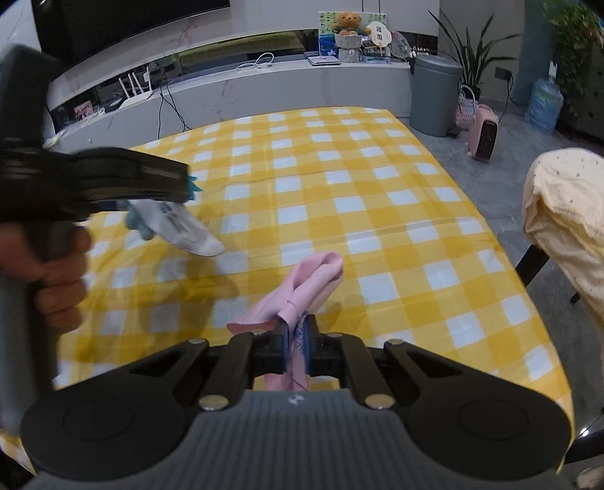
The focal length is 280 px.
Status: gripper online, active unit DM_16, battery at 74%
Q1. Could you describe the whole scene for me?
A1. A black gripper is held over a table covered in a yellow and white checked cloth, with a pink piece of fabric at its jaws. A hand holding a dark device is on the left, near a pale item with teal edges. Behind the table are a light-coloured ledge with a router and a teddy bear, a grey bin, a plant and a large water bottle.

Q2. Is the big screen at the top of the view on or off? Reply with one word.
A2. Off

Q3. Depth check: is the pink cloth at column 302, row 287 in front of the tablecloth at column 340, row 170 from the camera's point of view? Return a boolean.
A3. True

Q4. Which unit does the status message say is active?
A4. DM_16

Q5. Estimate, in the real 3D scene, the distance from the pink cloth at column 302, row 287 to the tablecloth at column 340, row 170. Use inches.
A5. 8.5 inches

Q6. camera to point column 387, row 236 longer than camera to point column 509, row 79? Return a boolean.
A6. False

Q7. Range to point column 90, row 68? Use inches.
A7. 41.7 inches

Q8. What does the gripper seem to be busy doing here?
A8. Handling a piece of fabric

